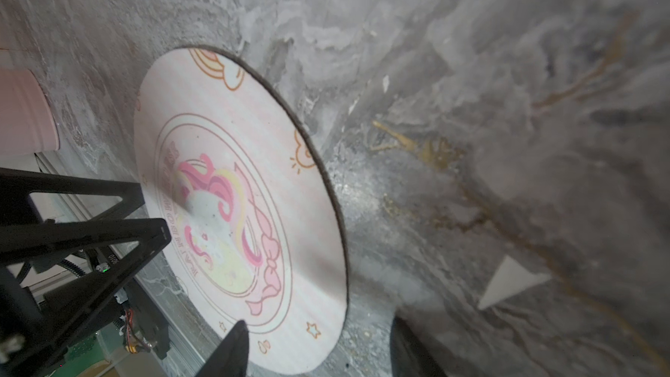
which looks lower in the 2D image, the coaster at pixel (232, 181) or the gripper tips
the gripper tips

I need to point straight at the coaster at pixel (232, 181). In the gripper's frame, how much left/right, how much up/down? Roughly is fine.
left: 5 centimeters, up: 4 centimeters

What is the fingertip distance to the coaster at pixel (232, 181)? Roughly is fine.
8 centimeters

